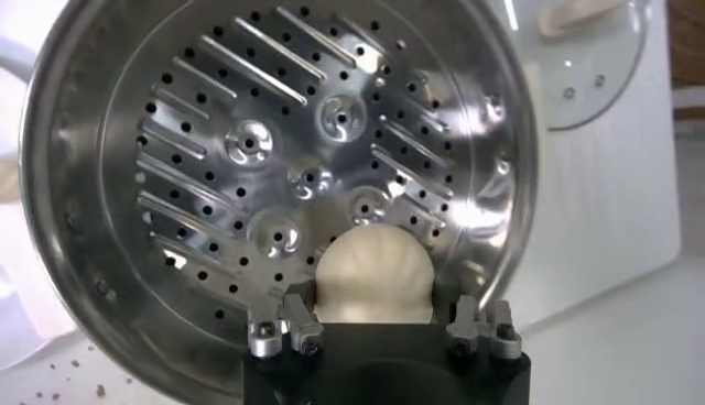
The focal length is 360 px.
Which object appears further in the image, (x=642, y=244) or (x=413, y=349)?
(x=642, y=244)

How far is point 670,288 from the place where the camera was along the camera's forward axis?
54.9cm

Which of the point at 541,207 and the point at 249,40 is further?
the point at 541,207

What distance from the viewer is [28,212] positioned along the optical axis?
6.84 inches

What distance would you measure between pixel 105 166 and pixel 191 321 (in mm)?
123

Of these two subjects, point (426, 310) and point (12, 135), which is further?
point (12, 135)

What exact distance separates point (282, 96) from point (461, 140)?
0.483 feet

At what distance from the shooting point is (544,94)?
47.9 cm

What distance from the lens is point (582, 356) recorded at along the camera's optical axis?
1.530 feet

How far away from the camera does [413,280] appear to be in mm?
221

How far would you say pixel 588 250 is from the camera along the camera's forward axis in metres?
0.548

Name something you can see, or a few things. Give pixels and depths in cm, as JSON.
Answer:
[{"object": "baozi", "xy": [369, 275], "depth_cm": 21.8}]

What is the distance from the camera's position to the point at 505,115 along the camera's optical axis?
25.7 cm

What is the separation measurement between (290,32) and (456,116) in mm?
144

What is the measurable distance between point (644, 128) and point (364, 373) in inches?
24.45

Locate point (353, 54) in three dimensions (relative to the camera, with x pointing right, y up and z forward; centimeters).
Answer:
(-0.3, 11.3, 27.2)

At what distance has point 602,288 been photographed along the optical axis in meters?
0.567

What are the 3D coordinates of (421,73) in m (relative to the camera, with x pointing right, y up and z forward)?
(0.052, 0.104, 0.287)
